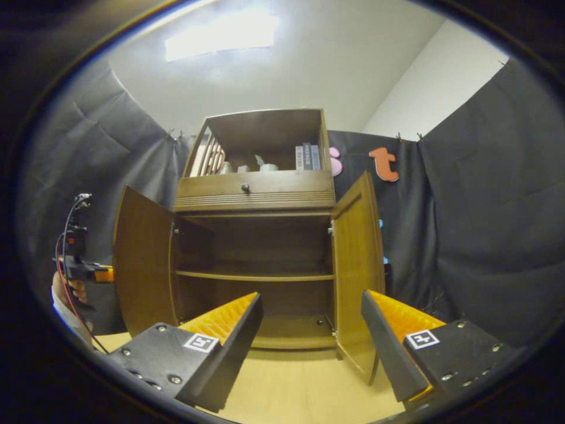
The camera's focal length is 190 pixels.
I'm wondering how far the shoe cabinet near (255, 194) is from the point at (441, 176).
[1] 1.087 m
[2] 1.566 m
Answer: 1
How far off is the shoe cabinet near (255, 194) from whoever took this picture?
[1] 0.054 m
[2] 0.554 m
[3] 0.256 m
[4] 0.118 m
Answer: 2
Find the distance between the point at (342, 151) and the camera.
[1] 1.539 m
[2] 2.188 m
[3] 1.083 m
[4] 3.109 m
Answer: 3
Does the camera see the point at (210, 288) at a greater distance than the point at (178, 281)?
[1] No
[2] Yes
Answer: 2
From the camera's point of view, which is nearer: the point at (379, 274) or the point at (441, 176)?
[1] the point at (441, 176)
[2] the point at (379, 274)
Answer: 2
